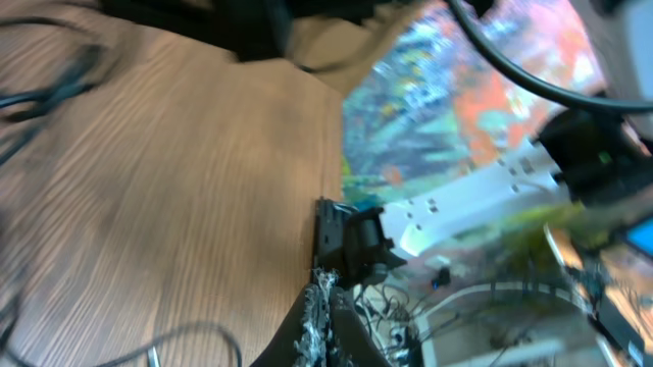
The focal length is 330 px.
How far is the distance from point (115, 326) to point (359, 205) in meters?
1.014

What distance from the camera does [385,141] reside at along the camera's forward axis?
1.052 metres

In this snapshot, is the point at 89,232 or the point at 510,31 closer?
the point at 89,232

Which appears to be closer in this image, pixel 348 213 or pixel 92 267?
pixel 92 267

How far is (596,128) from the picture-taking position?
0.311 meters

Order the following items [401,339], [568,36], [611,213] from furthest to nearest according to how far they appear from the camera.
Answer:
[401,339], [611,213], [568,36]

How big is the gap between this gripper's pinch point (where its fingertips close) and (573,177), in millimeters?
327

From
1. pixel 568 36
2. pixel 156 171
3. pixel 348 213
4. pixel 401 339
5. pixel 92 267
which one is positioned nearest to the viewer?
pixel 92 267

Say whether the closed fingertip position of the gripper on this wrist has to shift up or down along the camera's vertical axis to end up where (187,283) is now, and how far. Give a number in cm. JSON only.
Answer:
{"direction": "down", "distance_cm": 9.2}

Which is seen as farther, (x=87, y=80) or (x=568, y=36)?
(x=568, y=36)

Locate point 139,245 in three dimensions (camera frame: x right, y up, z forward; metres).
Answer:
(-0.232, -0.075, 0.406)

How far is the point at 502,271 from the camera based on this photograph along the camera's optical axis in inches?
62.70

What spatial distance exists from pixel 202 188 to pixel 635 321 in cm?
135.6

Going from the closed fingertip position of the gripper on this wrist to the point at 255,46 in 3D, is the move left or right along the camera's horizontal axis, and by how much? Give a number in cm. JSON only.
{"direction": "left", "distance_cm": 3.1}

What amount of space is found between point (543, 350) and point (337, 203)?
121.7cm

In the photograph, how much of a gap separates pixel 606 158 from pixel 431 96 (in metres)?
0.651

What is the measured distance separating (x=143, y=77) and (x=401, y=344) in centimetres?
156.2

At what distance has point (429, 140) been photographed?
1.034 meters

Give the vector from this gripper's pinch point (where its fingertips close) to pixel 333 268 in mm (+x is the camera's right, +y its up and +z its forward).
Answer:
(9, -84, 368)

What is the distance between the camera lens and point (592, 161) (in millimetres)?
312

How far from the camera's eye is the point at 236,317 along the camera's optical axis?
42.5cm

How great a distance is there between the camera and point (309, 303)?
0.261 ft

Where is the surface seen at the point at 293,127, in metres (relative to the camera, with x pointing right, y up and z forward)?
(-0.073, 0.119, 0.707)

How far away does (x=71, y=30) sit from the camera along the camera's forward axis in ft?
1.708

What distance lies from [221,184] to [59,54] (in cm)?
30.1

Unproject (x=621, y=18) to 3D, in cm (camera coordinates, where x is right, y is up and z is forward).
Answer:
(17.3, 9.7, 19.3)

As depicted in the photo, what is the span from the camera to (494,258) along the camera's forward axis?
1.520 meters
